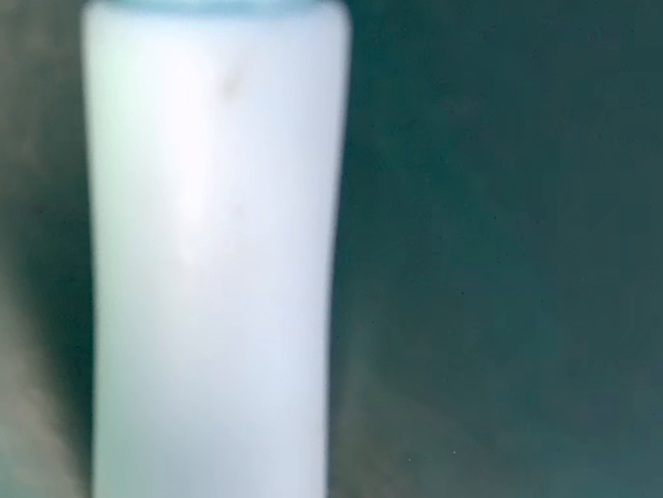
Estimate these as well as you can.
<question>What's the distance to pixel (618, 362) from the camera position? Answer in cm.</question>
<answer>It's about 7.9 cm away.</answer>
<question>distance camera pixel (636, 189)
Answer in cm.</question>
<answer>Pixel (636, 189) sits about 6.6 cm away.</answer>
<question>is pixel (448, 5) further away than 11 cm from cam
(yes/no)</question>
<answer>no</answer>
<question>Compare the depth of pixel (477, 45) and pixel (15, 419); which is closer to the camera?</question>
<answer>The nearer one is pixel (477, 45).</answer>
